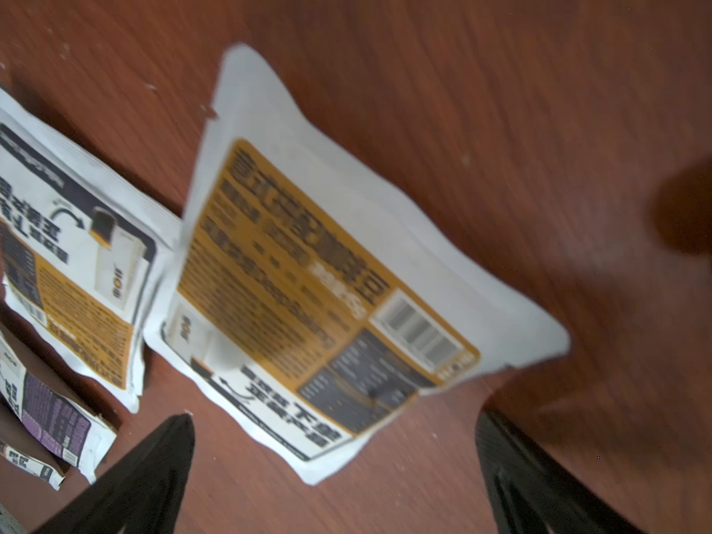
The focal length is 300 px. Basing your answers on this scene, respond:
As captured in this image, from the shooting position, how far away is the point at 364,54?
0.07m

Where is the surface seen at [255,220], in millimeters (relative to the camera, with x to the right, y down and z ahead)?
(-30, -13, 87)

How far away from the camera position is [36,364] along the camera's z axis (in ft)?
0.60

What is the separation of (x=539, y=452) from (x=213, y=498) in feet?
0.62

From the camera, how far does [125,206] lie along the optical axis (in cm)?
10.4

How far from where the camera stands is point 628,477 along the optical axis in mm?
91

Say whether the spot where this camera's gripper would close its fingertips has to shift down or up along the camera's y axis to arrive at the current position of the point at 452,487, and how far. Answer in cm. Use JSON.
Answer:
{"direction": "down", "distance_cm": 2.6}

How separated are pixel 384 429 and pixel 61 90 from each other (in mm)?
161

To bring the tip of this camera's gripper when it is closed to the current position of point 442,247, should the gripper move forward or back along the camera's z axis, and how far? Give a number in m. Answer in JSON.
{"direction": "back", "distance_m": 0.017}

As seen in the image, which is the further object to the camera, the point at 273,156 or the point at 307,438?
the point at 307,438

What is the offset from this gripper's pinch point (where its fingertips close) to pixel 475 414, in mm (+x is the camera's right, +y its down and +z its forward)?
(43, -6, 2)

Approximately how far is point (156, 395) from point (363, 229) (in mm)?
151

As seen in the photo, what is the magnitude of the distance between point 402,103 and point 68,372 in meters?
0.24

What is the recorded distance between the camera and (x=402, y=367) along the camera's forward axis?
0.294 feet

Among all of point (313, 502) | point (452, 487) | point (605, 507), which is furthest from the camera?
point (313, 502)

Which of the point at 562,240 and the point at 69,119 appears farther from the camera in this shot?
the point at 69,119

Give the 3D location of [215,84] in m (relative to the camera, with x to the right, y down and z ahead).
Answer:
(-0.039, -0.048, 0.080)

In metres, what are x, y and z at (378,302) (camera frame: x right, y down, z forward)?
(0.006, 0.009, 0.083)

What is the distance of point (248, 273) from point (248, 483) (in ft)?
0.42

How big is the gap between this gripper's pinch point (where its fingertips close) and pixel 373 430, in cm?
1.9

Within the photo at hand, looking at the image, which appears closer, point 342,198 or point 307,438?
point 342,198

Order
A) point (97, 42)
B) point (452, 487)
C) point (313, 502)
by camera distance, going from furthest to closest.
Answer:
point (313, 502) > point (452, 487) > point (97, 42)

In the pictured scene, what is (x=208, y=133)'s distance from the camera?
0.282 feet

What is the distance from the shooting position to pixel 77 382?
7.08 inches

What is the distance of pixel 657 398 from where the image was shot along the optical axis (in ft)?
0.26

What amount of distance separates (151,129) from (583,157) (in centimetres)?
11.8

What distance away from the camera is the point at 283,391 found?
0.348 feet
